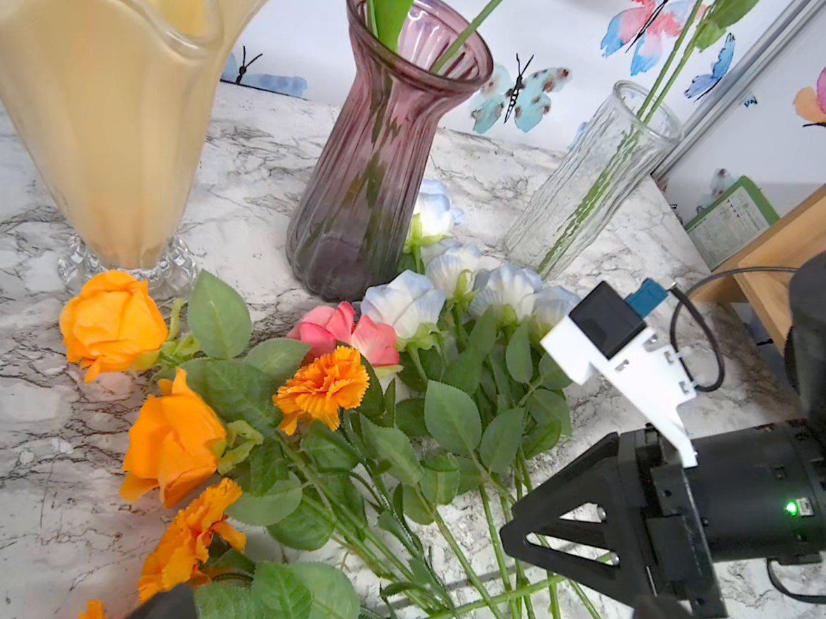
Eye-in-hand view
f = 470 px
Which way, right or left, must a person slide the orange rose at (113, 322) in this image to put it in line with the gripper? right
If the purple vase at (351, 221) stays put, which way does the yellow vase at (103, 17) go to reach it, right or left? right
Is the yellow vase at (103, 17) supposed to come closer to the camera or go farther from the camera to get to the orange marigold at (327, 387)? farther
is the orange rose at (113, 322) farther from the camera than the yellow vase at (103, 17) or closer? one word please farther
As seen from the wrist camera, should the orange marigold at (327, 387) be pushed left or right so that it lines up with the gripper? right
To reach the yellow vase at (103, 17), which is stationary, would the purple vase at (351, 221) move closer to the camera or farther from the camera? closer
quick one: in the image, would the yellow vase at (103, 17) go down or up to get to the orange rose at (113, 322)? down
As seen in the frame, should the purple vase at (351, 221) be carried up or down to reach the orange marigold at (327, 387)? down
